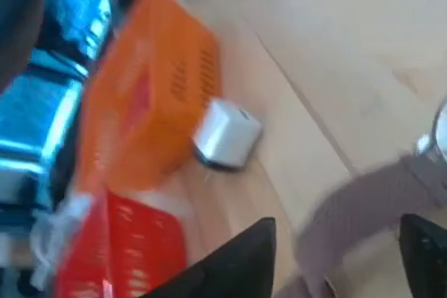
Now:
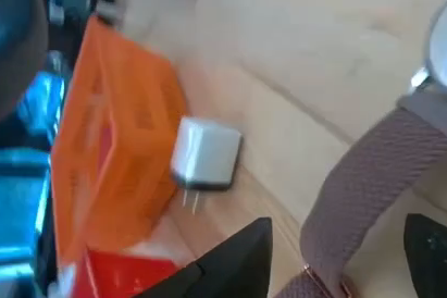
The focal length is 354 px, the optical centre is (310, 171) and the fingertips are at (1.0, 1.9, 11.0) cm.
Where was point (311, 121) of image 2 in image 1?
[323, 137]
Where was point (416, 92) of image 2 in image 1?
[417, 154]
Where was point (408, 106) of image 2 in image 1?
[409, 163]
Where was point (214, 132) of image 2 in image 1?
[238, 123]
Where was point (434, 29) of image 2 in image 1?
out of view
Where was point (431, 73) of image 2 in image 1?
[433, 142]
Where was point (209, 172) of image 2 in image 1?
[226, 155]
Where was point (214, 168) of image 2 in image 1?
[231, 152]
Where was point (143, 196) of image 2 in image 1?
[162, 155]
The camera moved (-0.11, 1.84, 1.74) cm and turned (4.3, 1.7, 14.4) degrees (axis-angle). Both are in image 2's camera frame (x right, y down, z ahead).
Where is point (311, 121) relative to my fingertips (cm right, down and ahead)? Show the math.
In image 1: (323, 137)
Lens distortion: small
Corrected for the turn = (323, 137) rotated by (-4.3, -1.7, -14.4) degrees = (307, 163)
Disparity in y = 163 - 121 = 42 px
Pixels from centre = 163 - 171 = -8 px
Depth = (focal length * move down - pixels from centre * move ahead) / disparity = (354 * 1.84 - (-8) * 1.74) / 42 = (651.36 - (-13.92)) / 42 = 665.28 / 42 = 15.8 cm
Right of the camera = (x - centre x) * depth / focal length = (311 - 310) * 15.8 / 354 = 0.0 cm
Down from the camera = (y - centre y) * depth / focal length = (121 - 171) * 15.8 / 354 = -2.2 cm
From the fingertips = (right, down, depth) - fingertips = (0.0, -2.2, 15.8) - (1.0, 1.9, 11.0) = (-1.0, -4.1, 4.8) cm
If I closed now, would that point be between the fingertips? no
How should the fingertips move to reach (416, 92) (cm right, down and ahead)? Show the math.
In image 1: (417, 154)
Lens distortion: small
Corrected for the turn = (417, 154) rotated by (-4.3, -1.7, -14.4) degrees = (401, 156)
Disparity in y = 156 - 92 = 64 px
Pixels from centre = 156 - 171 = -15 px
Depth = (focal length * move down - pixels from centre * move ahead) / disparity = (354 * 1.84 - (-15) * 1.74) / 64 = (651.36 - (-26.1)) / 64 = 677.46 / 64 = 10.6 cm
Right of the camera = (x - centre x) * depth / focal length = (416 - 310) * 10.6 / 354 = 3.2 cm
Down from the camera = (y - centre y) * depth / focal length = (92 - 171) * 10.6 / 354 = -2.4 cm
From the fingertips = (right, down, depth) - fingertips = (3.2, -2.4, 10.6) - (1.0, 1.9, 11.0) = (2.2, -4.3, -0.4) cm
If I closed now, would that point be between the fingertips? no
